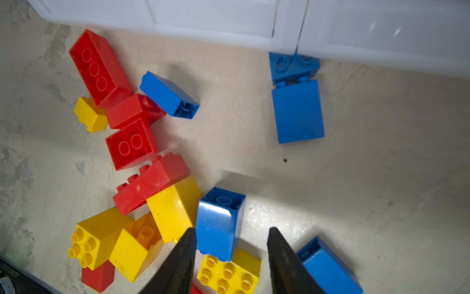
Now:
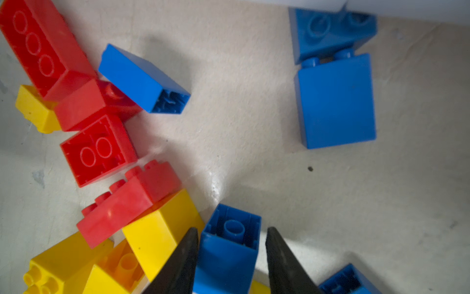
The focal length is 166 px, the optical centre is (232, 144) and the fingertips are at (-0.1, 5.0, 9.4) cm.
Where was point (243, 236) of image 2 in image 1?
[230, 204]
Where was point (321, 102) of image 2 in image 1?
[287, 111]
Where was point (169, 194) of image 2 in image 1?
[182, 176]
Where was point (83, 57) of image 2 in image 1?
[124, 77]
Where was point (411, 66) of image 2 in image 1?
[351, 88]
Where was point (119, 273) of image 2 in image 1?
[140, 238]
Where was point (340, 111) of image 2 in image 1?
[300, 117]
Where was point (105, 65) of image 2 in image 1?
[144, 84]
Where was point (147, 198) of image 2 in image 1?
[166, 176]
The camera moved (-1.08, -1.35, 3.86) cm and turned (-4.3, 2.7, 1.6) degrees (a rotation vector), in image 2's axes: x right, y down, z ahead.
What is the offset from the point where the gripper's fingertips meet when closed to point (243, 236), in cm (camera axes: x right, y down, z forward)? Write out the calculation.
Same point in image 1: (230, 204)
Lens distortion: small
With the camera's turn undone = (230, 204) rotated by (4.3, -2.7, -1.6) degrees = (224, 190)
Shift in y = 190 - 236 = -46 px
Pixels from centre = 190 - 144 = 46 px
Depth = (focal length × move down - pixels from centre × move ahead) / shift = (166 × (-1.35) - 46 × 3.86) / (-46) = (-224.1 - 177.56) / (-46) = -401.66 / (-46) = 8.7 cm
Right of the camera ≈ 0.6 cm
Down from the camera ≈ 4.5 cm
From the fingertips = (right, down, depth) - fingertips = (0.6, 4.5, 8.7) - (-0.1, 5.0, 9.4) = (0.7, -0.5, -0.7) cm
If I closed now, would that point be between the fingertips? yes
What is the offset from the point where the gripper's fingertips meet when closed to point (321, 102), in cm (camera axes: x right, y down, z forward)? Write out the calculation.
Same point in image 1: (287, 111)
Lens distortion: small
With the camera's turn undone = (287, 111) rotated by (4.3, -2.7, -1.6) degrees = (278, 97)
Shift in x = 278 - 321 = -43 px
Pixels from centre = 278 - 232 = 46 px
Depth = (focal length × move right - pixels from centre × move ahead) / shift = (166 × (-1.08) - 46 × 3.86) / (-43) = (-179.28 - 177.56) / (-43) = -356.84 / (-43) = 8.3 cm
Right of the camera = (x - centre x) × depth / focal length = (321 - 232) × 8.3 / 166 = 4.5 cm
Down from the camera = (y - centre y) × depth / focal length = (102 - 144) × 8.3 / 166 = -2.1 cm
From the fingertips = (right, down, depth) - fingertips = (4.5, -2.1, 8.3) - (-0.1, 5.0, 9.4) = (4.6, -7.1, -1.1) cm
If I closed now, would that point be between the fingertips? no
